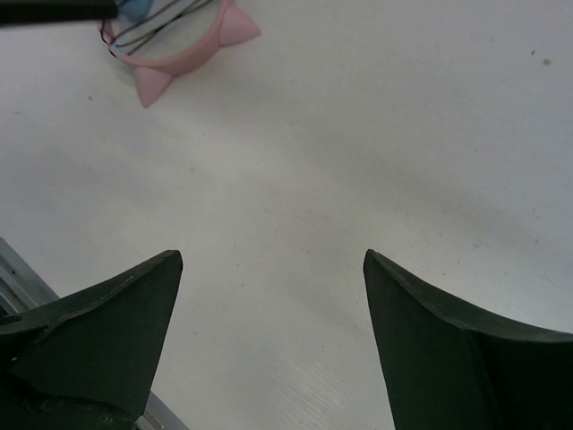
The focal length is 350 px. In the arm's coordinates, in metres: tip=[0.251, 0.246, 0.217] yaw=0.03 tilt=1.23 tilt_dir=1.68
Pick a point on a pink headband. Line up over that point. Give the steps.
Pink headband: pixel (234, 27)
Where the gripper would land: (330, 306)
Gap right in the picture ≈ -0.110 m
Gap up in the picture ≈ 0.355 m
Picture right, in the arm's axes = (cos(yaw), sin(yaw)) = (cos(0.03), sin(0.03)) = (1.000, 0.030)
Picture up, in the arm's axes = (-sin(yaw), cos(yaw)) = (-0.030, 1.000)
Move = gap right × picture right + gap up × picture up = -0.110 × (1.000, 0.030) + 0.355 × (-0.030, 1.000) = (-0.121, 0.352) m
Goal = tip + move = (0.251, 0.246) + (-0.121, 0.352) = (0.130, 0.598) m
Length of the move = √((-0.121)² + 0.352²) = 0.372 m
Lined up before moving (within 0.02 m)? 0.372 ≥ 0.02, so no
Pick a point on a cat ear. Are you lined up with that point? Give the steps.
Cat ear: pixel (152, 82)
Where the gripper would land: (330, 306)
Gap right in the picture ≈ -0.217 m
Gap up in the picture ≈ 0.284 m
Picture right, in the arm's axes = (cos(yaw), sin(yaw)) = (cos(0.03), sin(0.03)) = (1.000, 0.030)
Picture up, in the arm's axes = (-sin(yaw), cos(yaw)) = (-0.030, 1.000)
Move = gap right × picture right + gap up × picture up = -0.217 × (1.000, 0.030) + 0.284 × (-0.030, 1.000) = (-0.226, 0.277) m
Goal = tip + move = (0.251, 0.246) + (-0.226, 0.277) = (0.025, 0.523) m
Length of the move = √((-0.226)² + 0.277²) = 0.357 m
Lined up (within 0.02 m)? 0.357 ≥ 0.02, so no
